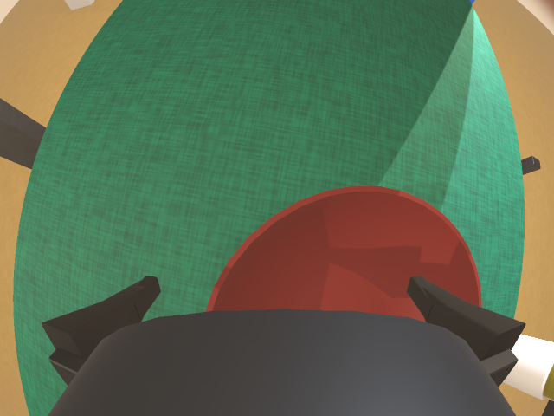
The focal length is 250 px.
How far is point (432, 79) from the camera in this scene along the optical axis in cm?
20.5

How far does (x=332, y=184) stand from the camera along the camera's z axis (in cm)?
18.1

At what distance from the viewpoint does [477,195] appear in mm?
187

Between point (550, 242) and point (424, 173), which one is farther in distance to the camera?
point (550, 242)

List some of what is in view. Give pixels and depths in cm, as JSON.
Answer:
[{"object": "bowl", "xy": [348, 256], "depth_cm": 16.7}]

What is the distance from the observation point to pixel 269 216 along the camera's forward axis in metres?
0.175

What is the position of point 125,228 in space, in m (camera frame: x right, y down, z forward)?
(-0.117, 0.016, 0.169)

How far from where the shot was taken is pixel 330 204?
13.4 centimetres

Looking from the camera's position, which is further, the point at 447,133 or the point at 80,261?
the point at 447,133

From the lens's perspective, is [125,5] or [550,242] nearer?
[125,5]

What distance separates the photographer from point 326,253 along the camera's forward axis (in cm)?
16.4

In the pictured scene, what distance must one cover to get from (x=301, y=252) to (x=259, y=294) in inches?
1.48

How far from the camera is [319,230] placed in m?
0.152

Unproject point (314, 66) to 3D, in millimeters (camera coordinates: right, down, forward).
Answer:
(34, -126, 198)

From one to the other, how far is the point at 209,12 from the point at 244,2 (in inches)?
1.62

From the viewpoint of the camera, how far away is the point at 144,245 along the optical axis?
0.168 meters

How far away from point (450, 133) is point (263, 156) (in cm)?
18.2

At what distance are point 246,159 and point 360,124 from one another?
9.7 cm
